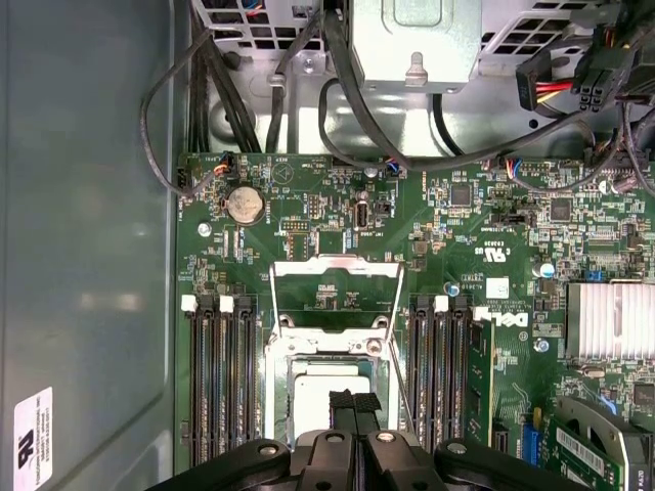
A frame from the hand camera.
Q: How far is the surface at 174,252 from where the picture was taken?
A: Around 23.1 cm
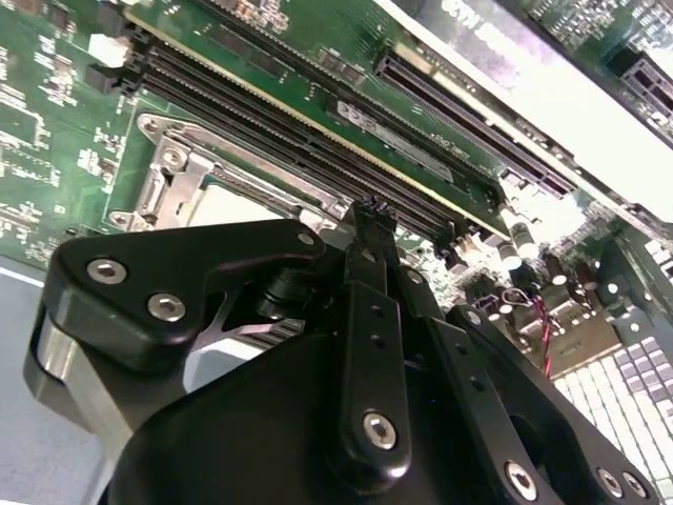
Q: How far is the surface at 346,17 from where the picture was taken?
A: Around 12.8 cm
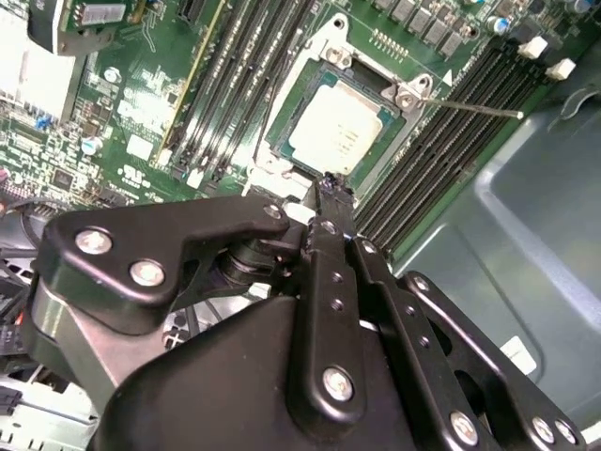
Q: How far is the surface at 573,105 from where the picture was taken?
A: Around 18.6 cm
